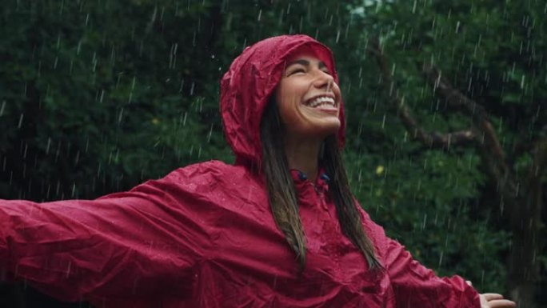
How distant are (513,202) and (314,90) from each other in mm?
4896

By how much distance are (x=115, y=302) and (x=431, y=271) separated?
1.28 metres

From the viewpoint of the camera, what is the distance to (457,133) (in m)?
8.66

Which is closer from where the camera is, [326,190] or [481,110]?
[326,190]

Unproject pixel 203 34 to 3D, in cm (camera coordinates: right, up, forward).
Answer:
(-53, 90, 924)

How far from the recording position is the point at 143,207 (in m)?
3.74

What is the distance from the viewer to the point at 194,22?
913cm

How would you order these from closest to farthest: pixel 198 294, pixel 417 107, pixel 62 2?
pixel 198 294, pixel 62 2, pixel 417 107

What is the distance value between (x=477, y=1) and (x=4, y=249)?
6.81m

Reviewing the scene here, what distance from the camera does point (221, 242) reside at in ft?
12.4

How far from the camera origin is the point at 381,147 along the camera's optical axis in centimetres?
971

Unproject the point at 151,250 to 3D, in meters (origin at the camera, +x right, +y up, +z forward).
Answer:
(-0.37, -0.29, 3.70)

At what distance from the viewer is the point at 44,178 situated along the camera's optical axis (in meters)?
8.90

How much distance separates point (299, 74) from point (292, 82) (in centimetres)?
6

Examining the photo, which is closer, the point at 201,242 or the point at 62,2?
the point at 201,242

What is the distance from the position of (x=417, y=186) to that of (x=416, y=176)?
8.5 inches

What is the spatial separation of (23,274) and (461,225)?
6.17 metres

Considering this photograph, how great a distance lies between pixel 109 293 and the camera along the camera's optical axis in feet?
12.0

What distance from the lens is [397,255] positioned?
4.32 m

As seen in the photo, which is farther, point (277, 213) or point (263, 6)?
point (263, 6)

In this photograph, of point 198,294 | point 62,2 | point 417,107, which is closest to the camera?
point 198,294

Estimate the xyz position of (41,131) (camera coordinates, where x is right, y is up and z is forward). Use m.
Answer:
(-1.61, 0.16, 8.45)

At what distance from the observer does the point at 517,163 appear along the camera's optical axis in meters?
9.27
